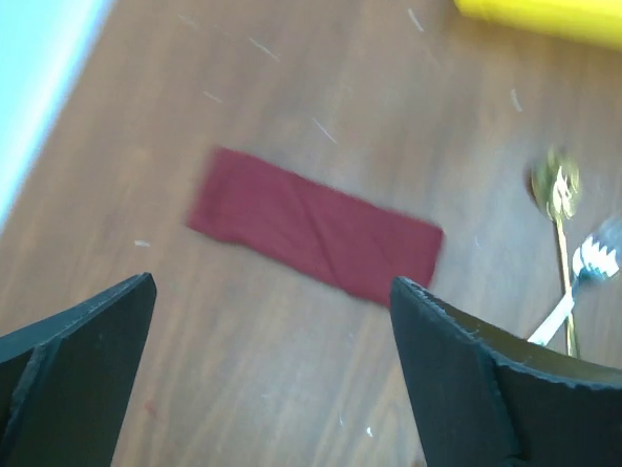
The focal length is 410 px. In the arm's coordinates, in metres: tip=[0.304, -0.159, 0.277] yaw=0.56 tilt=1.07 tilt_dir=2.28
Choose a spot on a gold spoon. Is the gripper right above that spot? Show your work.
Gold spoon: at (555, 177)
Where the gripper would land: (354, 299)
Error right in the picture ≈ 0.196 m
Error up in the picture ≈ 0.112 m
Picture right, in the arm's axes = (cos(yaw), sin(yaw)) = (cos(0.56), sin(0.56)) = (0.847, 0.531)
Picture up, in the arm's axes = (-sin(yaw), cos(yaw)) = (-0.531, 0.847)
Move = error right × picture right + error up × picture up = 0.196 × (0.847, 0.531) + 0.112 × (-0.531, 0.847) = (0.107, 0.199) m
Goal = tip + move = (0.304, -0.159) + (0.107, 0.199) = (0.411, 0.040) m
Length of the move = √(0.107² + 0.199²) = 0.226 m
Lined up (within 0.02 m)? 0.226 ≥ 0.02, so no
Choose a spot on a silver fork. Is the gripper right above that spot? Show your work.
Silver fork: at (597, 257)
Where the gripper would land: (354, 299)
Error right in the picture ≈ 0.219 m
Error up in the picture ≈ 0.035 m
Picture right, in the arm's axes = (cos(yaw), sin(yaw)) = (cos(0.56), sin(0.56)) = (0.847, 0.531)
Picture up, in the arm's axes = (-sin(yaw), cos(yaw)) = (-0.531, 0.847)
Move = error right × picture right + error up × picture up = 0.219 × (0.847, 0.531) + 0.035 × (-0.531, 0.847) = (0.167, 0.146) m
Goal = tip + move = (0.304, -0.159) + (0.167, 0.146) = (0.471, -0.013) m
Length of the move = √(0.167² + 0.146²) = 0.222 m
Lined up (within 0.02 m)? 0.222 ≥ 0.02, so no
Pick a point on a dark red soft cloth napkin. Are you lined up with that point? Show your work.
Dark red soft cloth napkin: at (341, 240)
Where the gripper would land: (354, 299)
Error right in the picture ≈ -0.009 m
Error up in the picture ≈ 0.057 m
Picture right, in the arm's axes = (cos(yaw), sin(yaw)) = (cos(0.56), sin(0.56)) = (0.847, 0.531)
Picture up, in the arm's axes = (-sin(yaw), cos(yaw)) = (-0.531, 0.847)
Move = error right × picture right + error up × picture up = -0.009 × (0.847, 0.531) + 0.057 × (-0.531, 0.847) = (-0.038, 0.044) m
Goal = tip + move = (0.304, -0.159) + (-0.038, 0.044) = (0.266, -0.115) m
Length of the move = √((-0.038)² + 0.044²) = 0.058 m
Lined up (within 0.02 m)? 0.058 ≥ 0.02, so no
